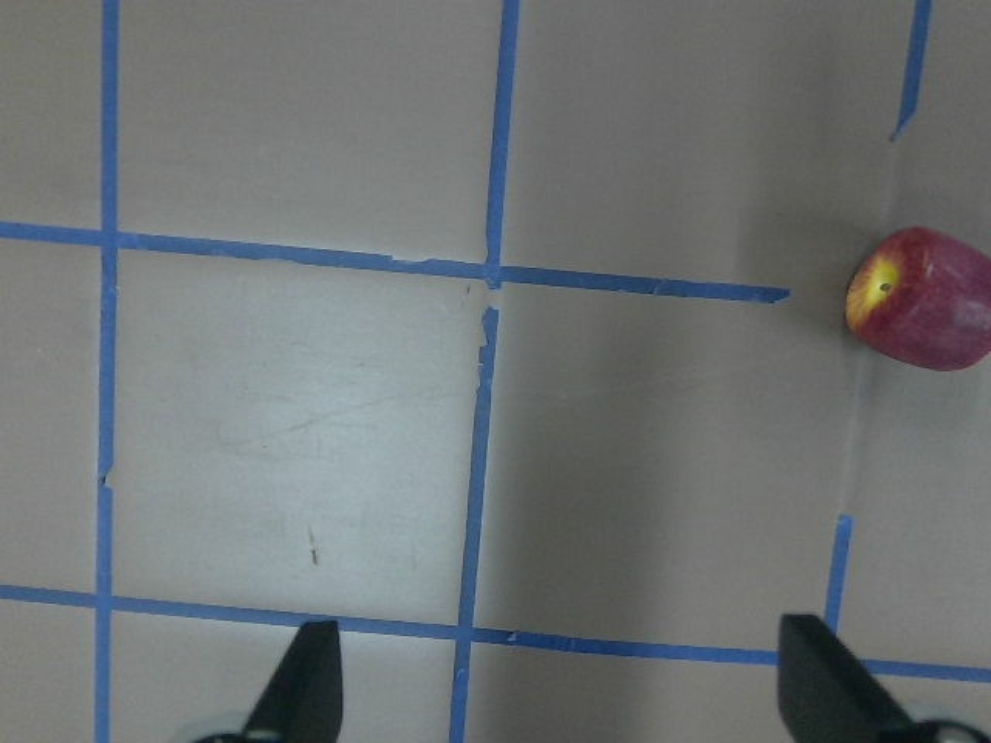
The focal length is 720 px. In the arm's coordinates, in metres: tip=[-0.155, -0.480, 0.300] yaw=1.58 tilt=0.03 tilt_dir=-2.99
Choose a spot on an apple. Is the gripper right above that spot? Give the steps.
Apple: at (920, 290)
Where the gripper would land: (524, 424)
Gap right in the image: about 0.218 m
Gap up in the image: about 0.078 m
Image right, in the arm's axes = (cos(yaw), sin(yaw)) = (cos(1.58), sin(1.58)) = (-0.009, 1.000)
Image up, in the arm's axes = (-sin(yaw), cos(yaw)) = (-1.000, -0.009)
Move = gap right * image right + gap up * image up = 0.218 * (-0.009, 1.000) + 0.078 * (-1.000, -0.009) = (-0.080, 0.217) m
New position = tip + move = (-0.155, -0.480) + (-0.080, 0.217) = (-0.235, -0.263) m
Distance to move = sqrt((-0.080)^2 + 0.217^2) = 0.231 m
Lined up (within 0.02 m)? 0.231 >= 0.02, so no
